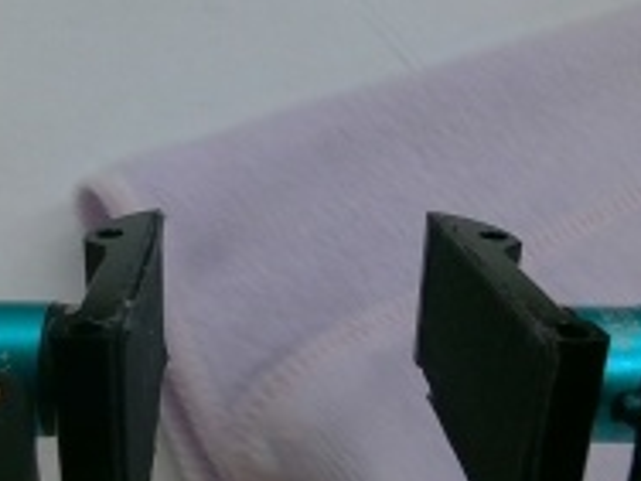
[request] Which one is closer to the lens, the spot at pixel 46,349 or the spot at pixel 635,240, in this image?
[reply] the spot at pixel 46,349
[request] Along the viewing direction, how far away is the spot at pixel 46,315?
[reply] 3.1 inches
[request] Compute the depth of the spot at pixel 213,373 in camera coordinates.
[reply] 5.9 inches
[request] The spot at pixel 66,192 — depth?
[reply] 6.5 inches
